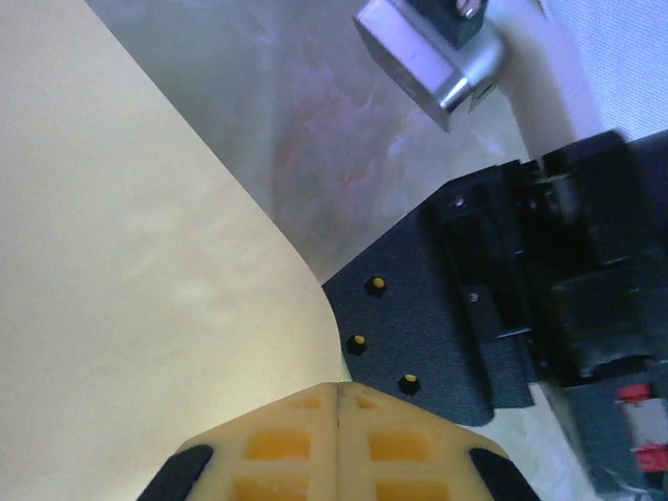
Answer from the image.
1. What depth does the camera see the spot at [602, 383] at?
about 7.6 centimetres
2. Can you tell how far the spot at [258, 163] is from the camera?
about 16.0 centimetres
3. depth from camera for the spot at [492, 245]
about 10.3 centimetres
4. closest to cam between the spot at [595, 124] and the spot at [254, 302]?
the spot at [595, 124]
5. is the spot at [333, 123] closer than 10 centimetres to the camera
no
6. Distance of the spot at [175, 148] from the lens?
about 14.5 centimetres
